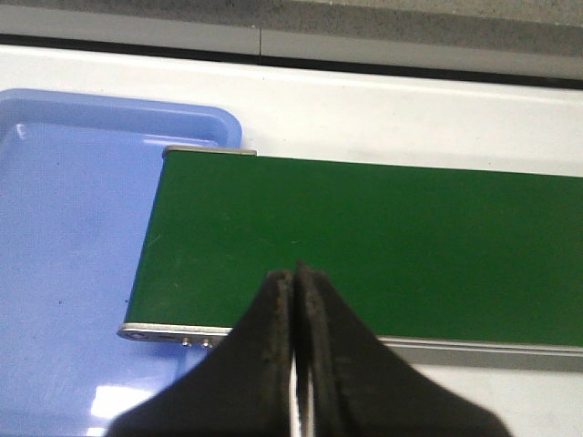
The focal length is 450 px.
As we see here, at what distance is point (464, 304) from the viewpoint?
32.3 centimetres

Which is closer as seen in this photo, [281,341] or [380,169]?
[281,341]

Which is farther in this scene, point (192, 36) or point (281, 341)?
point (192, 36)

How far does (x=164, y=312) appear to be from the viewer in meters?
0.306

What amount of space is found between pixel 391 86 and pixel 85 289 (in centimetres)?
39.4

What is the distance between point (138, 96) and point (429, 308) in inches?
14.92

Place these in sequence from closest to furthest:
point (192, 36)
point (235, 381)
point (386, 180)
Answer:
point (235, 381)
point (386, 180)
point (192, 36)

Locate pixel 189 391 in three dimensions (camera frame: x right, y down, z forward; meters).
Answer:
(-0.015, 0.028, 0.065)

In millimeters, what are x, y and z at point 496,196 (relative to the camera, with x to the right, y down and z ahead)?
(172, -2, 378)

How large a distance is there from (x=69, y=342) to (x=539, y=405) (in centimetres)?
36.9

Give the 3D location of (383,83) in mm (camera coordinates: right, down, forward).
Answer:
(110, -139, 539)

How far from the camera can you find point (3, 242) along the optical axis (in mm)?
397

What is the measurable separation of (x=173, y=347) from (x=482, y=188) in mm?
285

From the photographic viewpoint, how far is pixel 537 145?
497mm

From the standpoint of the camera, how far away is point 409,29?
0.488m

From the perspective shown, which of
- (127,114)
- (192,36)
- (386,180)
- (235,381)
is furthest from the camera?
(192,36)

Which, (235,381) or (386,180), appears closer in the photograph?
(235,381)

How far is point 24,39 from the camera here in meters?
0.536

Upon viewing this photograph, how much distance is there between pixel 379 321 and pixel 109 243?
0.807ft

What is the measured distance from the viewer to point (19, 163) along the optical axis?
1.454 feet

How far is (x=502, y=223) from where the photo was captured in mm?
363

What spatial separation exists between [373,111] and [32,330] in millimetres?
394

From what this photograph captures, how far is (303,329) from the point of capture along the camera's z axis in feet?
0.333
